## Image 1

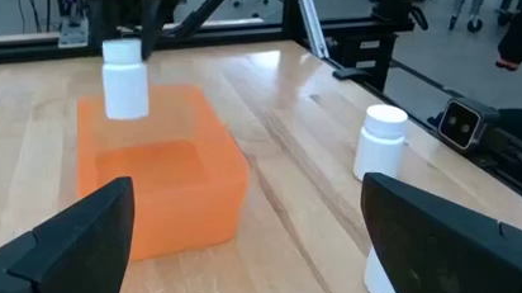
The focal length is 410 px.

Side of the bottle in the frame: left.
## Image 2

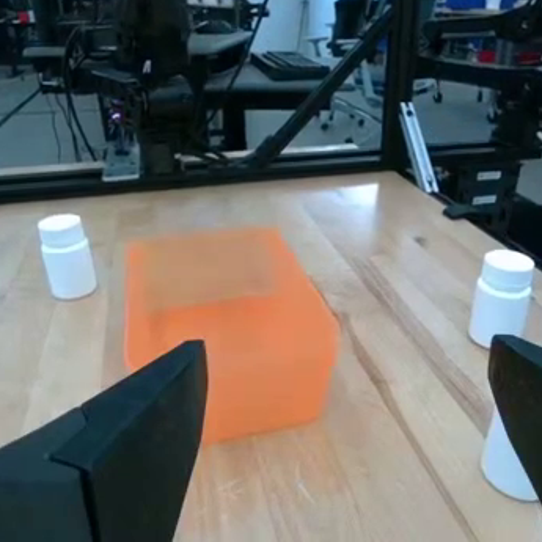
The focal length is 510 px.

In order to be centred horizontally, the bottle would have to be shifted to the left.
